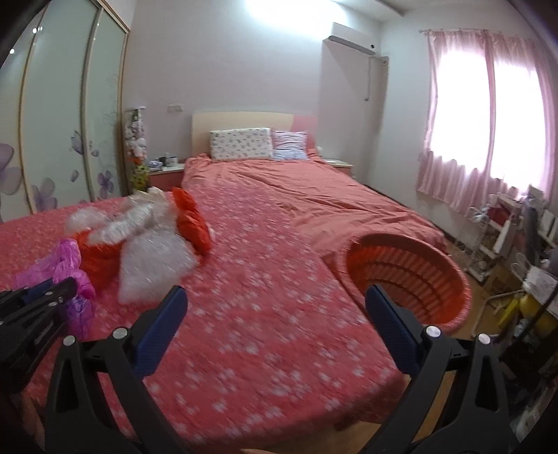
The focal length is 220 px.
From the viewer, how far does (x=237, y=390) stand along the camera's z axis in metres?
0.142

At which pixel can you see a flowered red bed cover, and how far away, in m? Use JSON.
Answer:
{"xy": [265, 279], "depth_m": 0.273}

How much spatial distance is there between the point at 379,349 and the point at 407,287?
12.84 inches

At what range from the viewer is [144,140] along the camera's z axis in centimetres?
186.0

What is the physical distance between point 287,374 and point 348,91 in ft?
10.492

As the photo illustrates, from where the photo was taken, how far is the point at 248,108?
2.199 metres

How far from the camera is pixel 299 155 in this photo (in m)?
2.310

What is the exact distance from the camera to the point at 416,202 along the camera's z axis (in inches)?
91.38

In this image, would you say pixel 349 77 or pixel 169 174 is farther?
pixel 349 77

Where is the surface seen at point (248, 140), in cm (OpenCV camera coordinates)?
(-31.7, -93.2, 213.5)

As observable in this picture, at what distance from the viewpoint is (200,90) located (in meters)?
1.922

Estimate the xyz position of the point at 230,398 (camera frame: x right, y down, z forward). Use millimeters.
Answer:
(-40, 141, 134)

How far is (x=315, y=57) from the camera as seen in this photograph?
2081 millimetres

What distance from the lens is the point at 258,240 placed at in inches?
13.96

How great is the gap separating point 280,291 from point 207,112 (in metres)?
2.401

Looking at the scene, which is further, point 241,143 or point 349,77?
point 349,77

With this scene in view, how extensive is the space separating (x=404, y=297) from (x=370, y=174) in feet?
9.956
